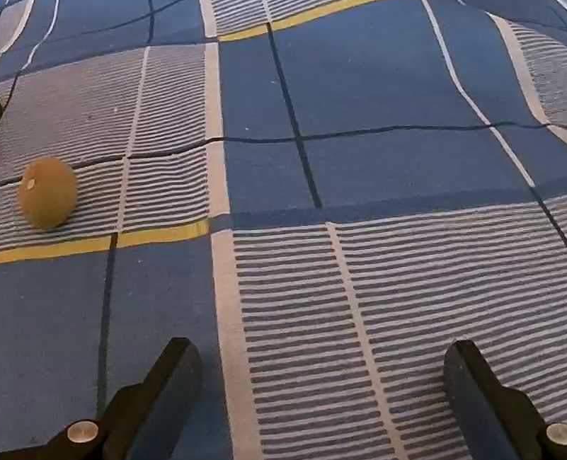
Q1. Camera-to-pixel x=156, y=1 range? Roughly is fine.
A1. 273mm

Q2. Pixel x=304, y=190 closer than 100mm to the lens? (Y/N)
A2. N

Q3. Which is further into the scene, pixel x=333, y=455 or the brown kiwi at x=46, y=192?
A3. the brown kiwi at x=46, y=192

Q4. closer to camera: pixel x=47, y=333 or pixel x=328, y=15?
A4. pixel x=47, y=333

Q5. Distance of pixel x=293, y=54 from camera < 120mm? (Y/N)
A5. N

Q6. How far back from the lens is pixel x=556, y=291? Roughly is fine.
A6. 133mm

Q7. Please give distance of the brown kiwi at x=46, y=192 from pixel x=47, y=333. Roughly is fine.
A7. 52mm

Q8. How far does pixel x=328, y=15 sit from pixel x=333, y=455? Roughly is fine.
A8. 234mm

